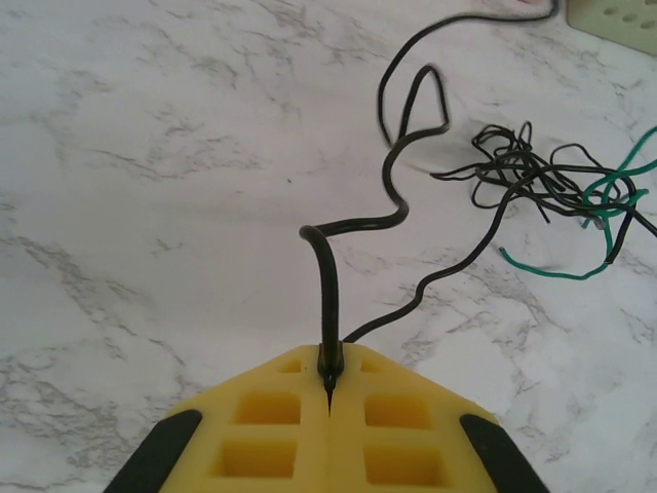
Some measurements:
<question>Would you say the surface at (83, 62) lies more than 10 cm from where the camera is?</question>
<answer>Yes.</answer>
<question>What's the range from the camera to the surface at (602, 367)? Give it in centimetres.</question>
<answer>It's 23.6 cm away.</answer>
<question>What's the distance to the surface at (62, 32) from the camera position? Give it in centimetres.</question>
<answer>Close to 20.4 cm.</answer>
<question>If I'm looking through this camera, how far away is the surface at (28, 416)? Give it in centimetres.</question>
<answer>The depth is 17.0 cm.</answer>
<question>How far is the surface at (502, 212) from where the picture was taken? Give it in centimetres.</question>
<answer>Its depth is about 24.0 cm.</answer>
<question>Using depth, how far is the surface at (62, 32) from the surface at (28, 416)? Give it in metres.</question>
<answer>It's about 0.186 m.</answer>
